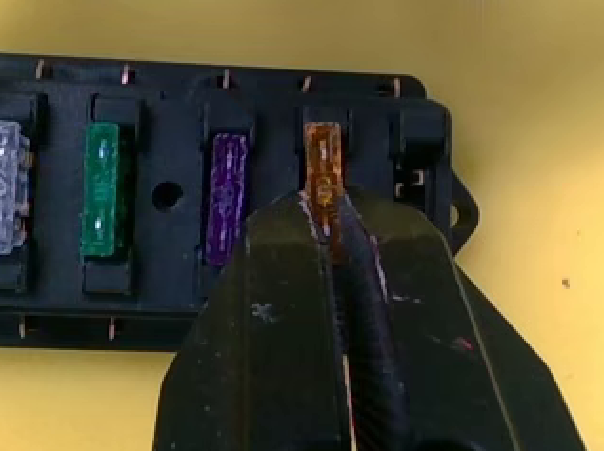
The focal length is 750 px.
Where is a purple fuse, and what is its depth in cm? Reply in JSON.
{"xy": [229, 147], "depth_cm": 12.1}
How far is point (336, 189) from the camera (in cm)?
9.8
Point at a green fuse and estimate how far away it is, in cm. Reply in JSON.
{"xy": [107, 151], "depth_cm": 11.7}
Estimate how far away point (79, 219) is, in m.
0.12
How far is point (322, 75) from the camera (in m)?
0.13
